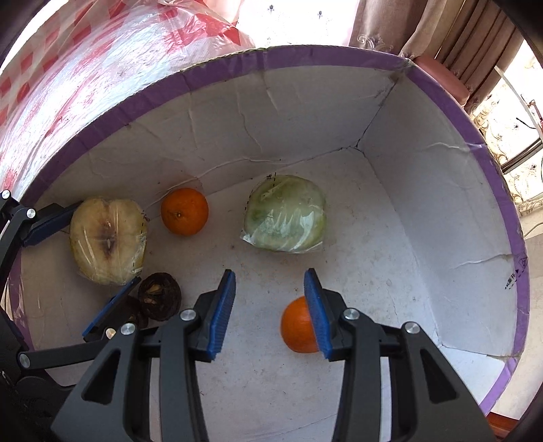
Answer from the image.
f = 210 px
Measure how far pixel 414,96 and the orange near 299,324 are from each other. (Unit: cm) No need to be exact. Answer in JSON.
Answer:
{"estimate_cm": 18}
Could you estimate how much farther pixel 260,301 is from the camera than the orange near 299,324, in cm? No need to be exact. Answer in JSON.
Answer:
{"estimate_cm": 3}
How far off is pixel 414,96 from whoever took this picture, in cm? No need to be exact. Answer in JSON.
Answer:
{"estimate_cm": 10}
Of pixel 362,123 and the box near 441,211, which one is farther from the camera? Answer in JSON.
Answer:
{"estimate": "pixel 362,123"}
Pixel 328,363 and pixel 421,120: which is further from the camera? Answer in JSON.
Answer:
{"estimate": "pixel 328,363"}
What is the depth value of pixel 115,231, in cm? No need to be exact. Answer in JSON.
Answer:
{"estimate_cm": 11}
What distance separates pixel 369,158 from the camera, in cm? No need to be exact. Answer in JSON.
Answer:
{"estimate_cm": 18}
